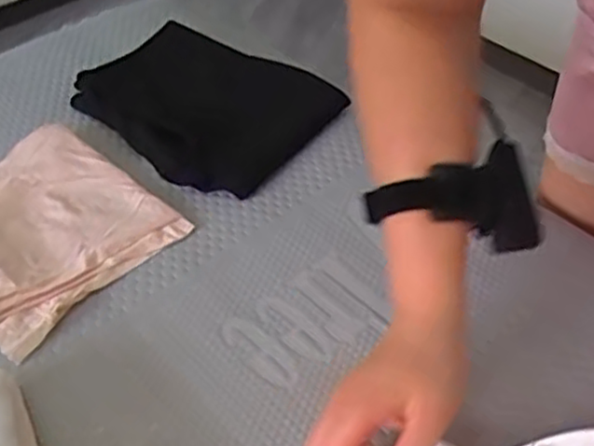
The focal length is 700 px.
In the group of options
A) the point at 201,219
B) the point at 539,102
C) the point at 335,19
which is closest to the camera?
the point at 201,219

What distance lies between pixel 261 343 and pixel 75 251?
0.617ft

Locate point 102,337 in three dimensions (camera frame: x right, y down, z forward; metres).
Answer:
(-0.156, 0.092, 0.551)

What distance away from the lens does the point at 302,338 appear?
0.547 metres

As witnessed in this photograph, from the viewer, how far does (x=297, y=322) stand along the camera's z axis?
55.7 centimetres

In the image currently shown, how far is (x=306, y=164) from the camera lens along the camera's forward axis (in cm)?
68.6

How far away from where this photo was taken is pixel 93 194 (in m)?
0.647

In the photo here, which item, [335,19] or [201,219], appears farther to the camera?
[335,19]

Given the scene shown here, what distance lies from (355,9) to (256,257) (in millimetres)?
241

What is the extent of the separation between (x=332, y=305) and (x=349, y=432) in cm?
17.6

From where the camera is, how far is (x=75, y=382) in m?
0.521

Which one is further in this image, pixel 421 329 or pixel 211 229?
pixel 211 229

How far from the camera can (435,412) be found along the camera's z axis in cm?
39.1

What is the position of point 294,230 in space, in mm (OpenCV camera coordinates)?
(-3, 8, 629)

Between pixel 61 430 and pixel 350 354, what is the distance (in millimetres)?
221

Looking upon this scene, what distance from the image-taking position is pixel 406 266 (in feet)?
1.431

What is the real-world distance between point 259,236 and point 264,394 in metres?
0.162

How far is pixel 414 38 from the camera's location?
42.1cm

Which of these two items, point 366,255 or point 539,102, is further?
point 539,102

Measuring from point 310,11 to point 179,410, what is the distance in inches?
67.09

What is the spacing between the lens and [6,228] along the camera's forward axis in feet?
2.049

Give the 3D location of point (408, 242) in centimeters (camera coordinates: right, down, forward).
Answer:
(6.9, 1.2, 43.5)

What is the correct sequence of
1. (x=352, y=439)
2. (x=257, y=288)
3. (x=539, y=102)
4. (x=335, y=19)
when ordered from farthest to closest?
(x=335, y=19) → (x=539, y=102) → (x=257, y=288) → (x=352, y=439)
